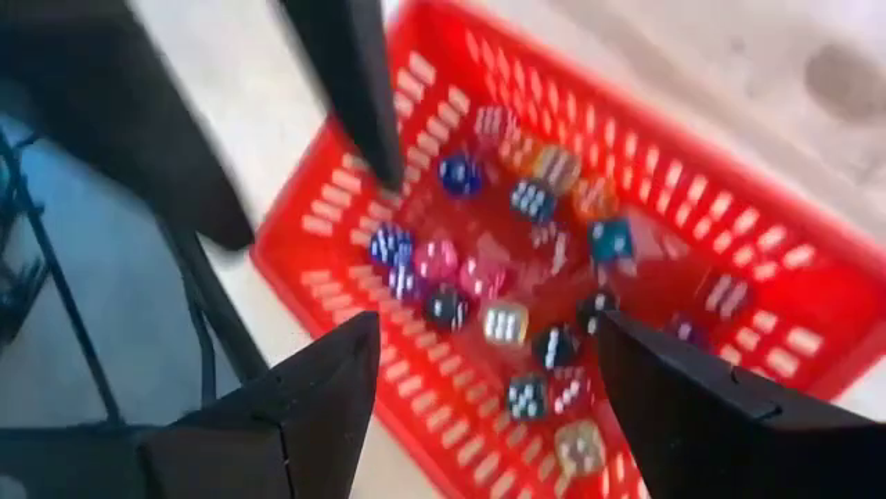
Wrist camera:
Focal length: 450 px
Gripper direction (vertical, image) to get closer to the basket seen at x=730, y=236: up.
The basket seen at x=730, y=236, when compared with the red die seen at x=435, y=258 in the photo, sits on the right.
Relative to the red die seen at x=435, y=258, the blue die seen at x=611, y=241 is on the right in the image.
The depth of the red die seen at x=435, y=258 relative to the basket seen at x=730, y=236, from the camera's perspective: farther.
